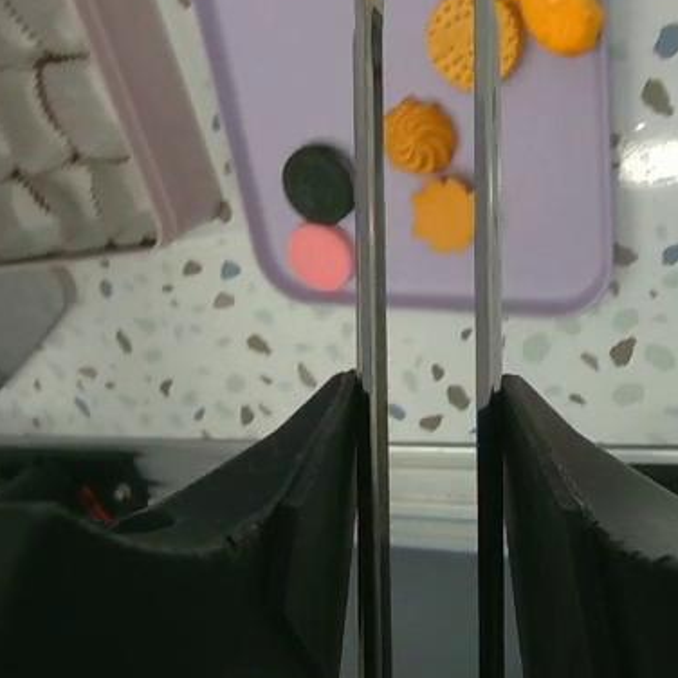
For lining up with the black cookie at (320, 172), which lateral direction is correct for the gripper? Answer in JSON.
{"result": "left"}
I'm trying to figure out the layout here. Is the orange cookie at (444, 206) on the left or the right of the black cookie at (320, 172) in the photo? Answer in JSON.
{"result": "right"}
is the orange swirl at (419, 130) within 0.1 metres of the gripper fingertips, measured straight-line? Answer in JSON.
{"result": false}
